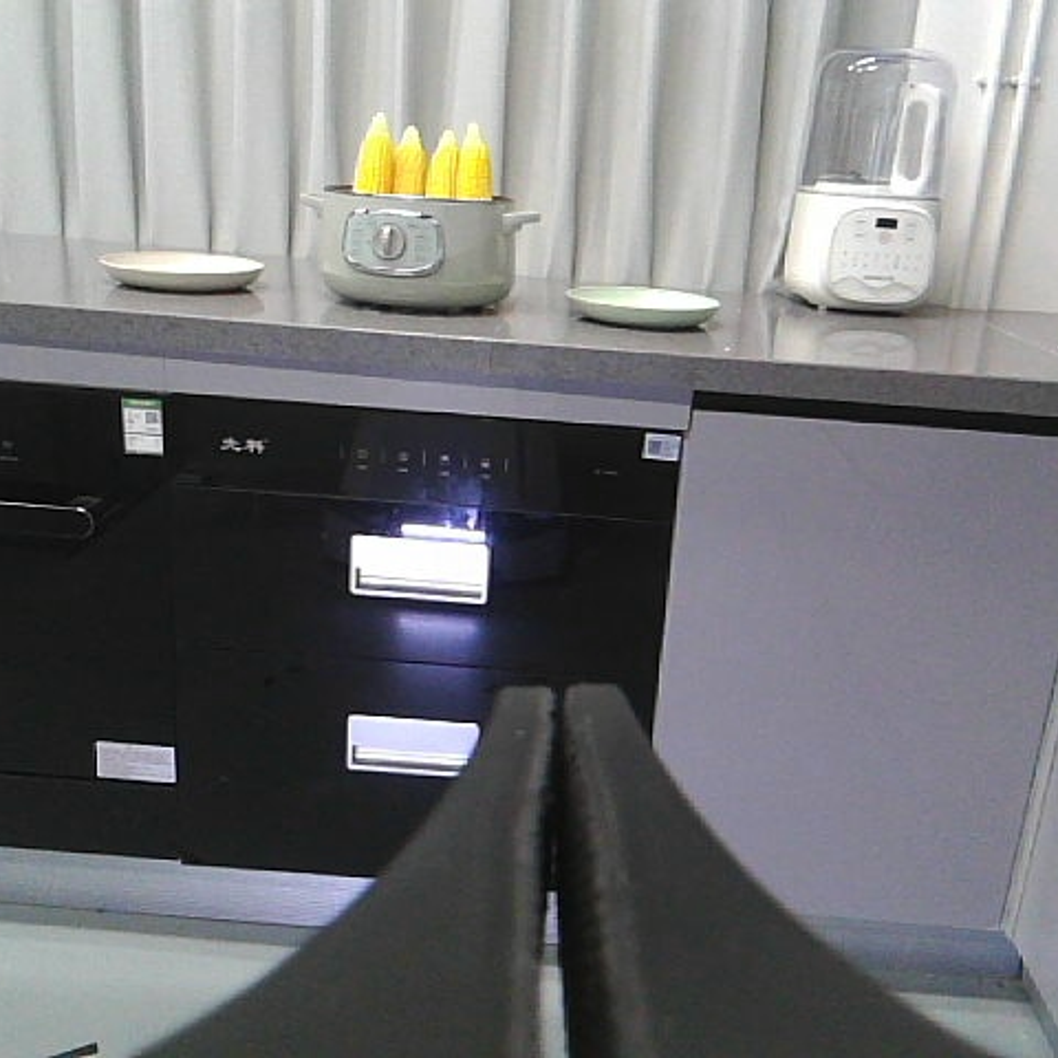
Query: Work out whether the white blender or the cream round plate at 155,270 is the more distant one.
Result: The white blender.
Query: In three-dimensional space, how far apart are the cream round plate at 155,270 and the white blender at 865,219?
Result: 3.1 feet.
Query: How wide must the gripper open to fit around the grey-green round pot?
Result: 0.4 feet.
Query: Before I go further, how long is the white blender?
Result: 1.2 feet.
